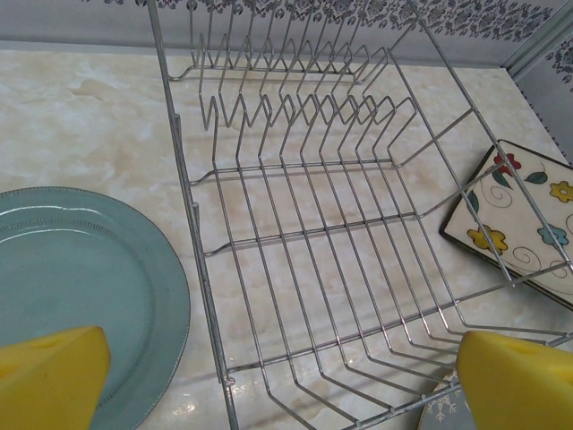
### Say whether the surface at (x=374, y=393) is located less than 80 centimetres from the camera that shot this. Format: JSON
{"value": true}

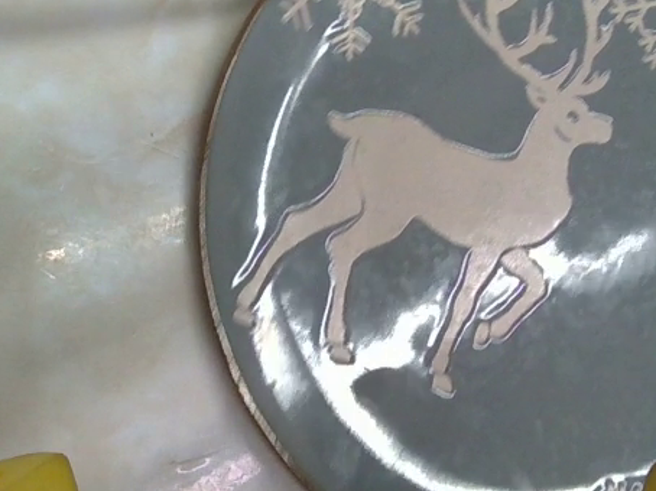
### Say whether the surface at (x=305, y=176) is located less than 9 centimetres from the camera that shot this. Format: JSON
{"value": false}

